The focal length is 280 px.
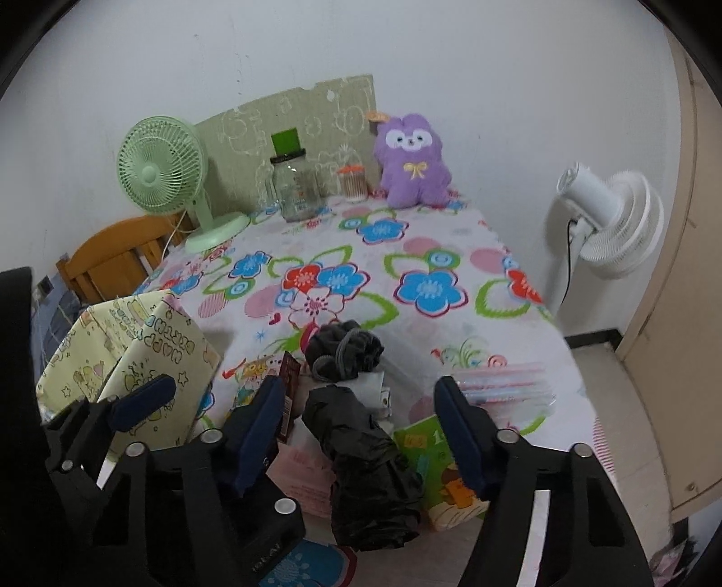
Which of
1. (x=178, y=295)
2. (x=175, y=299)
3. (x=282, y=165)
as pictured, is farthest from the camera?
(x=282, y=165)

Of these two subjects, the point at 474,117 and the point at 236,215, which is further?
the point at 236,215

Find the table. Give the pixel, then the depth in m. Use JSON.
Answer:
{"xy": [451, 244], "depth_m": 0.371}

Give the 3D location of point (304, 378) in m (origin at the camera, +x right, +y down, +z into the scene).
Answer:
(-0.045, 0.057, 0.223)

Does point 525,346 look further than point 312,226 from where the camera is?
No

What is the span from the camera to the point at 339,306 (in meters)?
0.306

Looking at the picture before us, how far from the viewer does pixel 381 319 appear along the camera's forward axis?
27.9 cm

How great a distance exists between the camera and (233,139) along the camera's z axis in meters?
0.536

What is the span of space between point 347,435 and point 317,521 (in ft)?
0.205

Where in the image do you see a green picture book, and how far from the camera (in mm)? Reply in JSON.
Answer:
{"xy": [440, 470], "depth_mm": 136}

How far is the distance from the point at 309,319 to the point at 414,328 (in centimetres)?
11.2

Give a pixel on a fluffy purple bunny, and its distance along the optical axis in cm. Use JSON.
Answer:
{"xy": [413, 160], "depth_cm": 45.5}

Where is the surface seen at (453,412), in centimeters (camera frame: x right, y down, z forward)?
(3.4, 3.7, 9.1)

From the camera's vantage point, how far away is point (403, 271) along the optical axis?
0.337 meters

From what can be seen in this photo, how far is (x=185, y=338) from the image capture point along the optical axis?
21.6 centimetres

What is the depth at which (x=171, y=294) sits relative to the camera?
20.4 centimetres

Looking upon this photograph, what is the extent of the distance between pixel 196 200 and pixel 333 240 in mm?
359

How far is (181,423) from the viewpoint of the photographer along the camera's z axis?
0.194 meters

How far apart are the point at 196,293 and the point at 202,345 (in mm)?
200

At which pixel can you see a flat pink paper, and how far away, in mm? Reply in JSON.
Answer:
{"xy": [307, 474], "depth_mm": 142}

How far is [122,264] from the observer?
2.404ft

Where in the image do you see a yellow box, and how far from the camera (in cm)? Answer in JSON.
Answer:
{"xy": [154, 357], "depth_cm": 17.5}
